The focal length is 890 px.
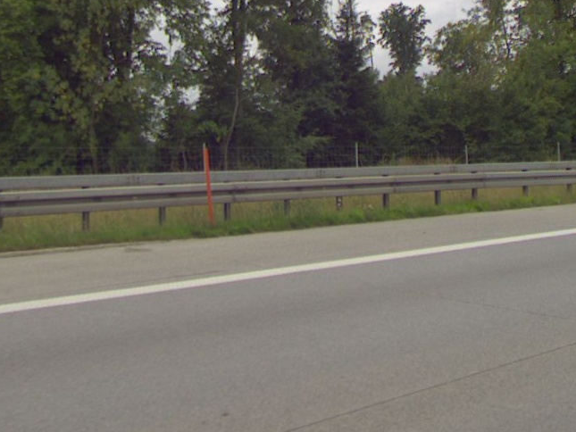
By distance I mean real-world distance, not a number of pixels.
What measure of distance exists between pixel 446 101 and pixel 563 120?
7504 millimetres

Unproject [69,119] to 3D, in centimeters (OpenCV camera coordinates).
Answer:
(-895, -378, 3563)

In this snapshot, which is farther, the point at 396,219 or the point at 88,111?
the point at 88,111

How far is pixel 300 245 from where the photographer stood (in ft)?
38.6

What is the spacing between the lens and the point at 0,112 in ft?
121

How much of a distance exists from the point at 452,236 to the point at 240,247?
3.42 meters

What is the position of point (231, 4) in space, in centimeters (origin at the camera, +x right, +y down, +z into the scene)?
(-275, -999, 4275)

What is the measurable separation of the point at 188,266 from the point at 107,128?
87.5 feet

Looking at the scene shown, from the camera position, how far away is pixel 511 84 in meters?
52.1

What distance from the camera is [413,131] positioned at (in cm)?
5270

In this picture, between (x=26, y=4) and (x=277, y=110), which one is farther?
(x=277, y=110)

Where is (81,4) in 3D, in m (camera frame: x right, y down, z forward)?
(-8.45, -8.29, 35.25)

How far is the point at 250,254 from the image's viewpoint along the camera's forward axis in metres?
10.8

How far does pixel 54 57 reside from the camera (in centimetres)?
3478

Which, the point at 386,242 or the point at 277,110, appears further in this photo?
the point at 277,110

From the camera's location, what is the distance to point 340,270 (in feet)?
31.6

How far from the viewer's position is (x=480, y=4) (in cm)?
6724

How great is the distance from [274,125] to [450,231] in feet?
91.4

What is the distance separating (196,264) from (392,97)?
4474 cm

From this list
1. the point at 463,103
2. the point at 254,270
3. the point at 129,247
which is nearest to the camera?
the point at 254,270

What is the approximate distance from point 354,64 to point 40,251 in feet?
142

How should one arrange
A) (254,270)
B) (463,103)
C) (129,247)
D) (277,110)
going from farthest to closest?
1. (463,103)
2. (277,110)
3. (129,247)
4. (254,270)

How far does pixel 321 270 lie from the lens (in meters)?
9.63
